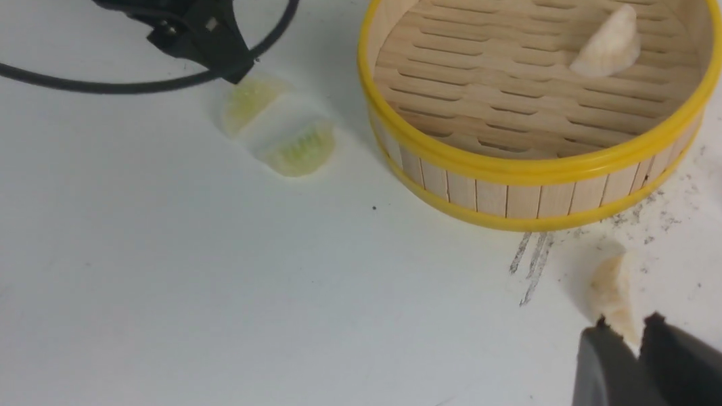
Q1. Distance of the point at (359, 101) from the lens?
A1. 47 centimetres.

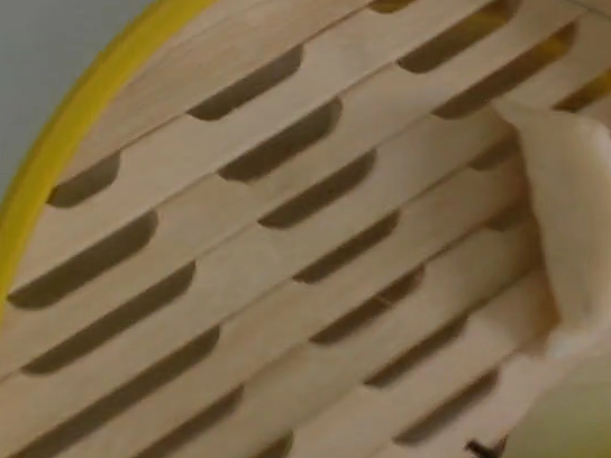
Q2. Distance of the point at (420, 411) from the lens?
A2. 23 centimetres.

